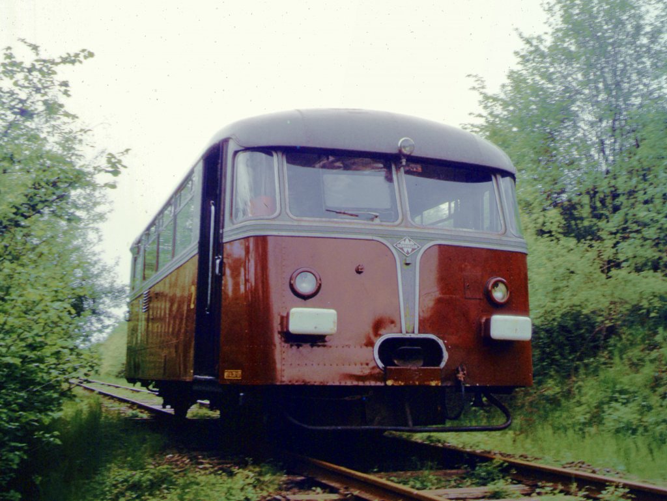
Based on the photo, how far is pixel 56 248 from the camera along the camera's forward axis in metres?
6.79

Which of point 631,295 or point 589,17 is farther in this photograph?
point 589,17

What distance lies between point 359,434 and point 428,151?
3288mm

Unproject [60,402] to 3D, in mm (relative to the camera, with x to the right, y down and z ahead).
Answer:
(-2243, 1251, 6168)

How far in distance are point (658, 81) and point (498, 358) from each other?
613cm

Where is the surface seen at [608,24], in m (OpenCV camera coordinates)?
(4.08, -3.35, 11.10)

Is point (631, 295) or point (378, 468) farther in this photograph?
point (631, 295)

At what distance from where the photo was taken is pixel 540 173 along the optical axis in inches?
423

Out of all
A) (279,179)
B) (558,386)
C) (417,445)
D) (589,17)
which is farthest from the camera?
(589,17)

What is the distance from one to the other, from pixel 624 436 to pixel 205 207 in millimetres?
4538

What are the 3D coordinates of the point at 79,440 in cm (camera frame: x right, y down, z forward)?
(-264, 198, 781)

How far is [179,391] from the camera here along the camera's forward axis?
1015 cm

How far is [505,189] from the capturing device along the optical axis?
670cm

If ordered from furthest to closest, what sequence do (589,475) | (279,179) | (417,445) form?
(417,445), (279,179), (589,475)

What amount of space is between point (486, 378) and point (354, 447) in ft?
6.15

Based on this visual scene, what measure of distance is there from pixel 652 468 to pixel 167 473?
12.1 feet

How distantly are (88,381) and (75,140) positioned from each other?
2.65 m

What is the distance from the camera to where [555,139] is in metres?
11.1

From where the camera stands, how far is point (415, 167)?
252 inches

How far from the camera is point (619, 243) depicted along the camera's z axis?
30.5ft

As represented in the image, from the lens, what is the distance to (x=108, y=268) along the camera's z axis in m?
30.8

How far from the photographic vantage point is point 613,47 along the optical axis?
11.0 metres
